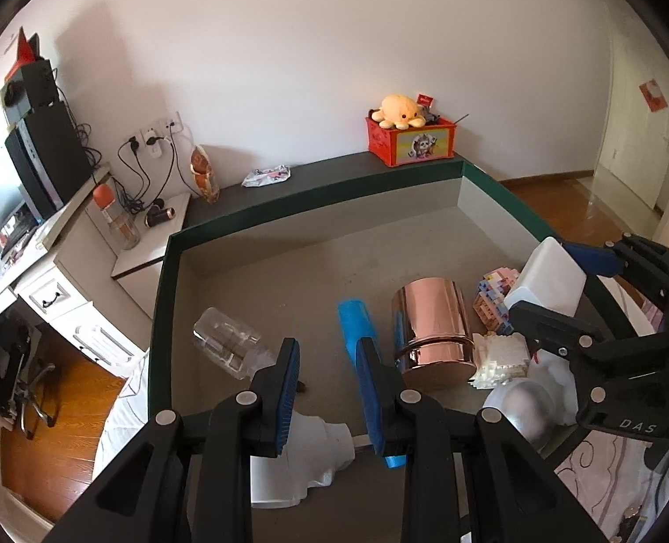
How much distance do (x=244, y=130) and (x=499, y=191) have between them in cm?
99.2

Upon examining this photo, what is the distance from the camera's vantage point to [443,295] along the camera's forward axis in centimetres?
14.0

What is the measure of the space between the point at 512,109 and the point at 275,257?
1.72 meters

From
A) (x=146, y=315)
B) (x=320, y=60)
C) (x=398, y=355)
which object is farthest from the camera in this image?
(x=146, y=315)

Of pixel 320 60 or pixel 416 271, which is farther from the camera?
pixel 320 60

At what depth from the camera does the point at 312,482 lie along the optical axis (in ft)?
0.29

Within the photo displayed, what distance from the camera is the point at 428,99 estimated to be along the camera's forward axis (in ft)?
3.27

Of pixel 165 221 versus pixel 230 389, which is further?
pixel 165 221

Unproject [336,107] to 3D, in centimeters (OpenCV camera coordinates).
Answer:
(1.5, -67.0, 96.0)

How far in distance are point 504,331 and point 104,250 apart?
106.9cm

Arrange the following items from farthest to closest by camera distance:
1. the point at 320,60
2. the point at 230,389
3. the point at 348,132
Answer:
the point at 348,132
the point at 320,60
the point at 230,389

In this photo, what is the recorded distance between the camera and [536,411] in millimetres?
90

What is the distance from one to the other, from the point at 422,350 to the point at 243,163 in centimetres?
108.9

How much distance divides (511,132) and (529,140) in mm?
241

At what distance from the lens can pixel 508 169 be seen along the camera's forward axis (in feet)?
4.76

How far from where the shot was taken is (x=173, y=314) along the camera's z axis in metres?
0.16

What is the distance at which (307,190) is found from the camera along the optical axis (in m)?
0.21

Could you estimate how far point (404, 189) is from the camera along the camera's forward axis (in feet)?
0.76

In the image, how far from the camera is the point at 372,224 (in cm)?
24.6

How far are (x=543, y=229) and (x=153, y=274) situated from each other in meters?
0.99

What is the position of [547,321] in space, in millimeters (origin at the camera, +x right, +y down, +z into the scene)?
(101, 23, 97)

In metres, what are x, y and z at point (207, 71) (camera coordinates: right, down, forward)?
(-0.449, -0.729, 0.697)

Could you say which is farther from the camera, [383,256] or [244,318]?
[383,256]
